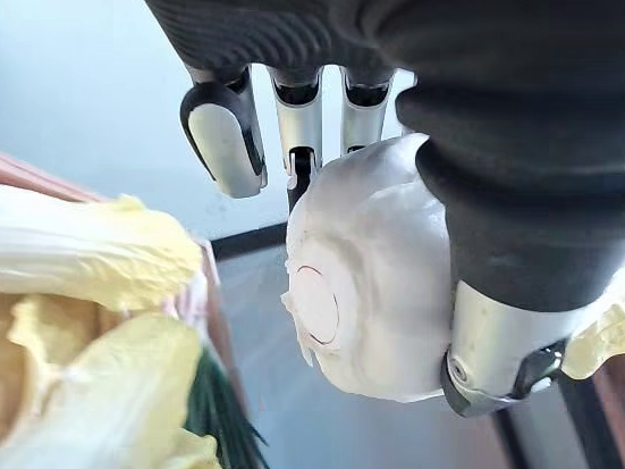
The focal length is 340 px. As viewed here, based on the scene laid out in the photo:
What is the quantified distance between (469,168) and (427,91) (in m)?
0.015

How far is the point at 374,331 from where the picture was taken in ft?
0.321

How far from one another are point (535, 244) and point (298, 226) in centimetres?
7.7

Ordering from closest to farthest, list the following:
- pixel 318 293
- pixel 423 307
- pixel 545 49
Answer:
pixel 545 49
pixel 423 307
pixel 318 293

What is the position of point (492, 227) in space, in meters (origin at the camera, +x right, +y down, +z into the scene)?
(0.033, -0.001, 0.060)

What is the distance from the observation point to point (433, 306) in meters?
0.092

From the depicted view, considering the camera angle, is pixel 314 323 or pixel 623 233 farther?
pixel 314 323

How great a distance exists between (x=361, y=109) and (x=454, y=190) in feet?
0.304

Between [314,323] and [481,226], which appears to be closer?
[481,226]

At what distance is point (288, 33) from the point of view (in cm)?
7.7

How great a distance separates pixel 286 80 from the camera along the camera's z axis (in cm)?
13.4

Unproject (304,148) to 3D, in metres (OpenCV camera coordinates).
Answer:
(-0.003, -0.039, 0.162)

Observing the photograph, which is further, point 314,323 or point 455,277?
point 314,323

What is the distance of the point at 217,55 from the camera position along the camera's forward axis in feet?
0.299

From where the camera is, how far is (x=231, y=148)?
12.1 cm

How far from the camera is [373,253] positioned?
0.095m

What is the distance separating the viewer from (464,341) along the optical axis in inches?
3.23

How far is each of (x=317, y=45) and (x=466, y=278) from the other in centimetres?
6.2

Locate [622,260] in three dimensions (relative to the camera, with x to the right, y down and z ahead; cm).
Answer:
(5.9, 0.5, 6.0)

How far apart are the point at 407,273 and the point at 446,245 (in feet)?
0.043

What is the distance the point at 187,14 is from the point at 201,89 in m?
0.032

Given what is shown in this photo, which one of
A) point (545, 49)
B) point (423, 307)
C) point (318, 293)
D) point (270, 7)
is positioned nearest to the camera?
point (545, 49)

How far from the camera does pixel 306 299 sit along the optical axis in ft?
0.392
